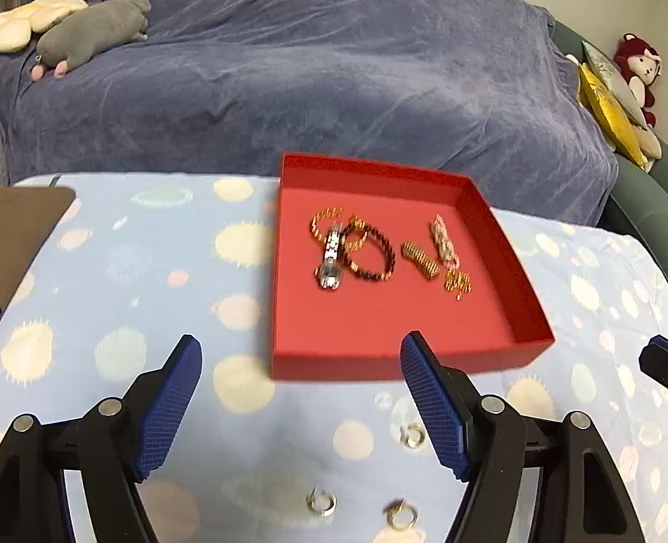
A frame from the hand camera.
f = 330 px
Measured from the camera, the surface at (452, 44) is 0.961 metres away.
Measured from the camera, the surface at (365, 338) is 0.274 metres away.
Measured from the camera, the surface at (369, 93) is 0.724 metres away.
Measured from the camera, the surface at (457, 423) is 0.074 metres away.
